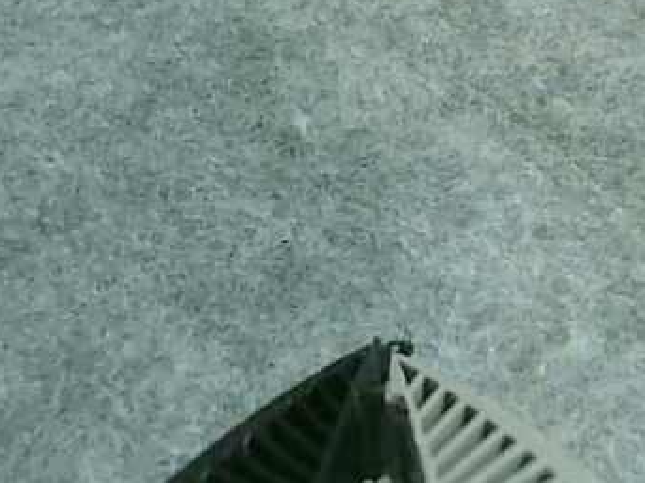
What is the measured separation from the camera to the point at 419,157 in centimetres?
19.1

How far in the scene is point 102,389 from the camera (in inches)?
7.21

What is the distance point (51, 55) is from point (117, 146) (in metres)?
0.028

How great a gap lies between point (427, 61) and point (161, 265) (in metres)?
0.076

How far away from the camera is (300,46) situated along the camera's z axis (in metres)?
0.202

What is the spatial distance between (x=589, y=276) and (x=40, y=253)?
11.9cm

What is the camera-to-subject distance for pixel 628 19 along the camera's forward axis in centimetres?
19.7

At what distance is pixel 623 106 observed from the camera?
191 millimetres

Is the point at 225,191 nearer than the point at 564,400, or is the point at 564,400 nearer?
the point at 564,400

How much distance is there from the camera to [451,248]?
18.5 cm

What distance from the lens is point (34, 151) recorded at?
0.655 feet

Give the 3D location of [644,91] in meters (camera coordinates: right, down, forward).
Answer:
(0.074, -0.035, 0.191)

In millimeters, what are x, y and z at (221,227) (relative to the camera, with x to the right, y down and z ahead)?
(-22, -3, 191)

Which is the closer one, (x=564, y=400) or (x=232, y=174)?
(x=564, y=400)

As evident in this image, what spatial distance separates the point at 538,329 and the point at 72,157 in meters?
0.110

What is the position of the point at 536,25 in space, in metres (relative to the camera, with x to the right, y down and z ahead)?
(0.051, -0.051, 0.198)

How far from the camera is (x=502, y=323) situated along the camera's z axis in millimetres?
179

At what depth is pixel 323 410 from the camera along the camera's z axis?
0.117m

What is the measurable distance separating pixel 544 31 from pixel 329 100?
54mm
